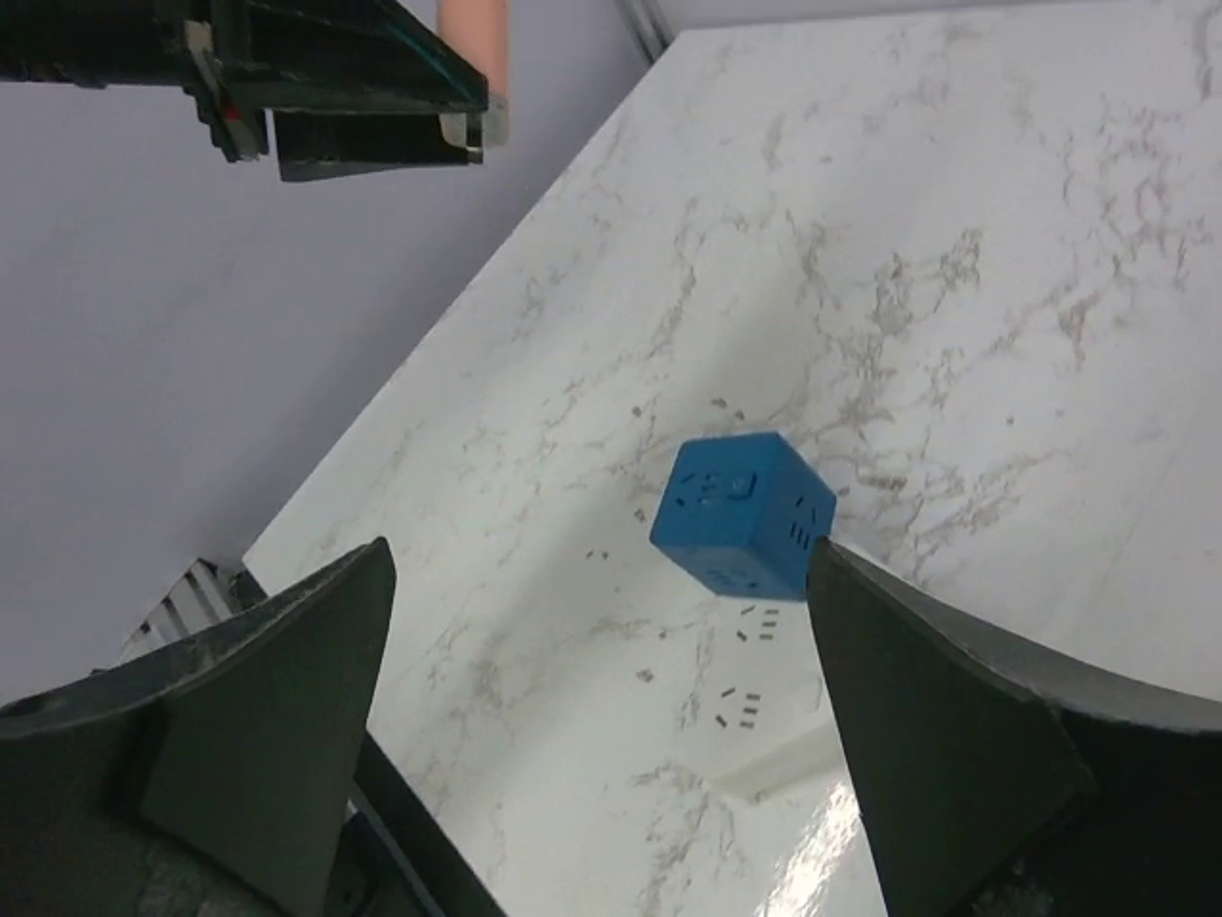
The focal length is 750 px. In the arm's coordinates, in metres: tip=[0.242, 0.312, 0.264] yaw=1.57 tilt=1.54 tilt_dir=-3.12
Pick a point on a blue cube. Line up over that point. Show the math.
Blue cube: pixel (743, 511)
Spot straight below the gripper: (877, 823)
Error right in the picture ≈ -0.012 m
Error up in the picture ≈ 0.109 m
Picture right, in the arm's axes = (cos(yaw), sin(yaw)) = (cos(1.57), sin(1.57)) = (0.001, 1.000)
Picture up, in the arm's axes = (-sin(yaw), cos(yaw)) = (-1.000, 0.001)
Move = error right × picture right + error up × picture up = -0.012 × (0.001, 1.000) + 0.109 × (-1.000, 0.001) = (-0.109, -0.012) m
Goal = tip + move = (0.242, 0.312) + (-0.109, -0.012) = (0.133, 0.300) m
Distance to move = √((-0.109)² + (-0.012)²) = 0.110 m
Lined up to begin with (within 0.02 m)? 0.110 ≥ 0.02, so no
